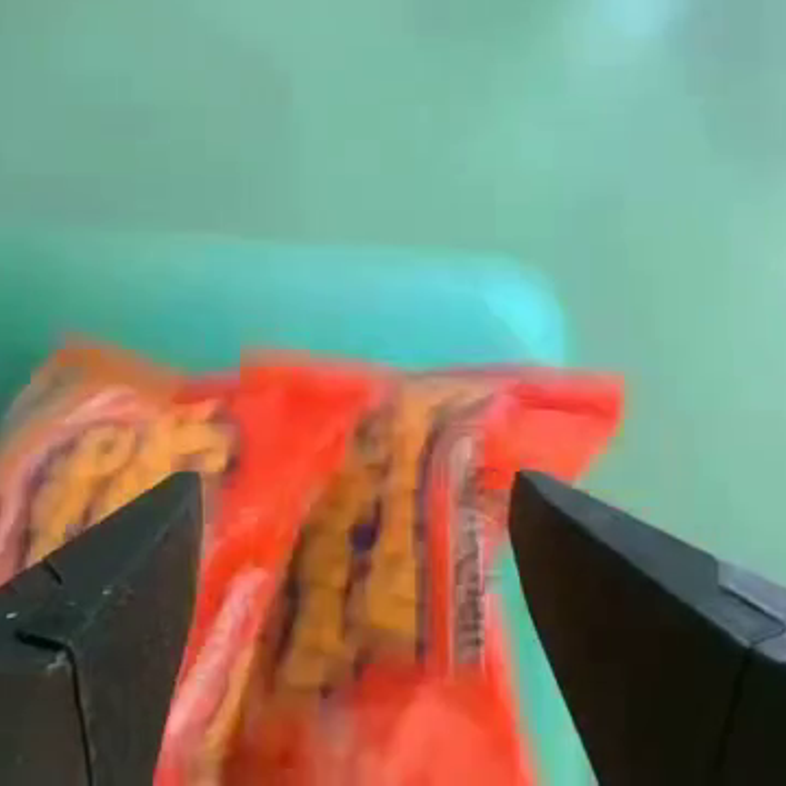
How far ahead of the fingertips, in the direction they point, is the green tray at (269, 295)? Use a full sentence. Only counting the approach direction, the green tray at (269, 295) is forward of the fingertip plane by 0.107 meters.
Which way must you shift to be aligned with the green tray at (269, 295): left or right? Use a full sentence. The lateral correction needed for the green tray at (269, 295) is to the left.
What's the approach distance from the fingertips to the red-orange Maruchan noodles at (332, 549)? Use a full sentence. Along the tool axis, the red-orange Maruchan noodles at (332, 549) sits beyond the tool tip by 0.052 meters.
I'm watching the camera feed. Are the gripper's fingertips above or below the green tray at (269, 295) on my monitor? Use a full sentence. In the picture, the gripper's fingertips are below the green tray at (269, 295).
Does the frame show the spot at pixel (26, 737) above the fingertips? No.
